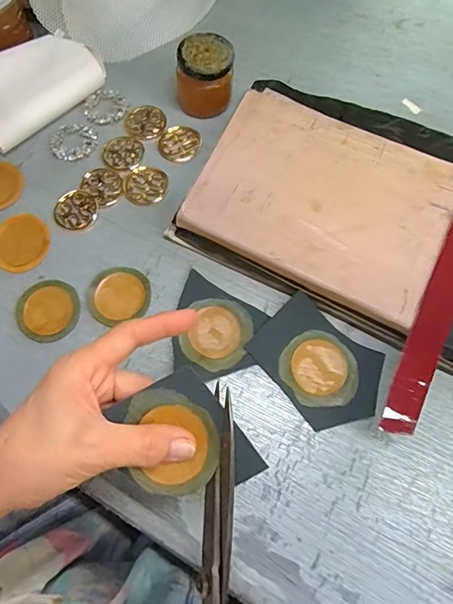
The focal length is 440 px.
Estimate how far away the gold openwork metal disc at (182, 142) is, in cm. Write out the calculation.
Edges: (157, 143), (201, 143)
True size ≈ 4.9 cm
Size in pixels = 201 - 157 = 44 px
Distance = focal length × true size / size in pixels = 440 × 4.9 / 44 = 49.0 cm
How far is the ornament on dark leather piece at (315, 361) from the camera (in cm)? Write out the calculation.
Edges: (272, 316), (372, 417)
True size ≈ 12.1 cm
Size in pixels = √((372 - 272)² + (417 - 316)²) = 142 px
Distance = focal length × true size / size in pixels = 440 × 12.1 / 142 = 37.5 cm
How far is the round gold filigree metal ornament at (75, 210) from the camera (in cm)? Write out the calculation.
Edges: (53, 211), (97, 211)
True size ≈ 4.6 cm
Size in pixels = 97 - 53 = 44 px
Distance = focal length × true size / size in pixels = 440 × 4.6 / 44 = 46.0 cm
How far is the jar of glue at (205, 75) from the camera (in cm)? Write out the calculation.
Edges: (203, 32), (203, 119)
True size ≈ 9.5 cm
Size in pixels = 119 - 32 = 87 px
Distance = focal length × true size / size in pixels = 440 × 9.5 / 87 = 48.0 cm
